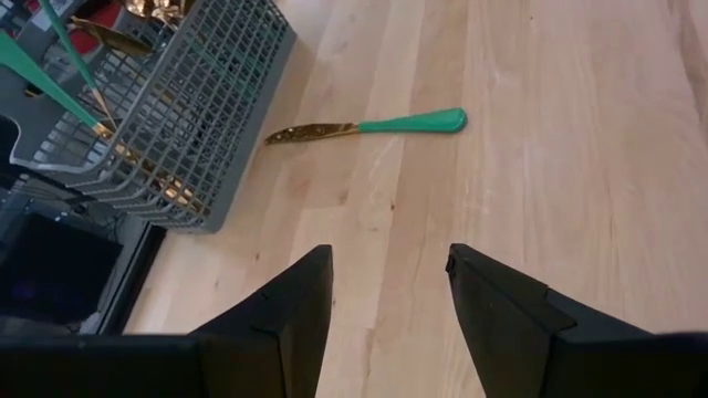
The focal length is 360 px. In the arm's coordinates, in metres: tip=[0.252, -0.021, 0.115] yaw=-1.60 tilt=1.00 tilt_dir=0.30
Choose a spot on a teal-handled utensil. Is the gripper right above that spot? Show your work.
Teal-handled utensil: at (446, 121)
Where the gripper would land: (475, 345)
Offset right in the image ≈ 0.008 m, ignoring height (the point only appears left of the landing spot because of the viewpoint)
Offset up in the image ≈ 0.169 m
Image right, in the arm's axes = (cos(yaw), sin(yaw)) = (cos(-1.60), sin(-1.60)) = (-0.029, -1.000)
Image up, in the arm's axes = (-sin(yaw), cos(yaw)) = (1.000, -0.029)
Move = offset right × image right + offset up × image up = 0.008 × (-0.029, -1.000) + 0.169 × (1.000, -0.029) = (0.169, -0.013) m
Target = tip + move = (0.252, -0.021) + (0.169, -0.013) = (0.421, -0.034) m
Distance to move = √(0.169² + (-0.013)²) = 0.169 m
Lined up (within 0.02 m)? 0.169 ≥ 0.02, so no
